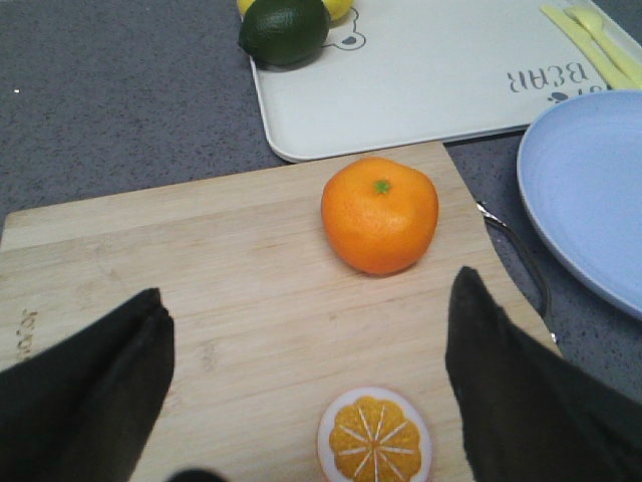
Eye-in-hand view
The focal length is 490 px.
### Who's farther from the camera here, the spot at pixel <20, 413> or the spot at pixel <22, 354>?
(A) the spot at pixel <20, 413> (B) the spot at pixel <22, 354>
B

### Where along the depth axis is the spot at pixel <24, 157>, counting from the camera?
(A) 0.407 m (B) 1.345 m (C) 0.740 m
A

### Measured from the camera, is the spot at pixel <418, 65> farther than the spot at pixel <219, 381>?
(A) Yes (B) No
A

